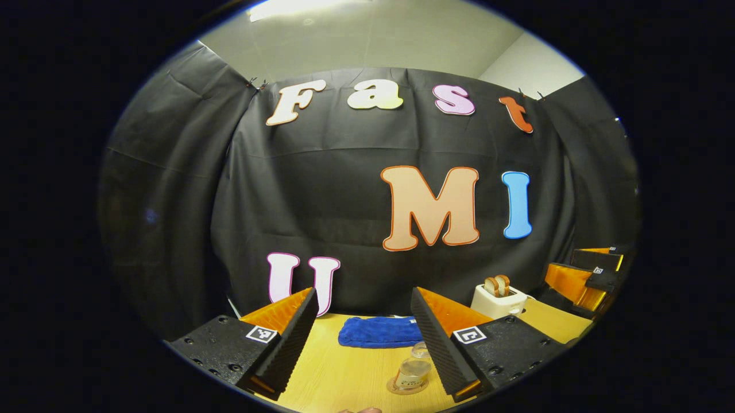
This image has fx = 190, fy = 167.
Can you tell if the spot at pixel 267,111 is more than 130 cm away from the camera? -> nope
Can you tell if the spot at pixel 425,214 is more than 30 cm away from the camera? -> yep
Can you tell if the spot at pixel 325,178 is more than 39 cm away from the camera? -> yep
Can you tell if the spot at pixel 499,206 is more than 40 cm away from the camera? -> yep
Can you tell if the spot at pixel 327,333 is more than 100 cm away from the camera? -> nope
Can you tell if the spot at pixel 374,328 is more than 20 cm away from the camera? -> yep
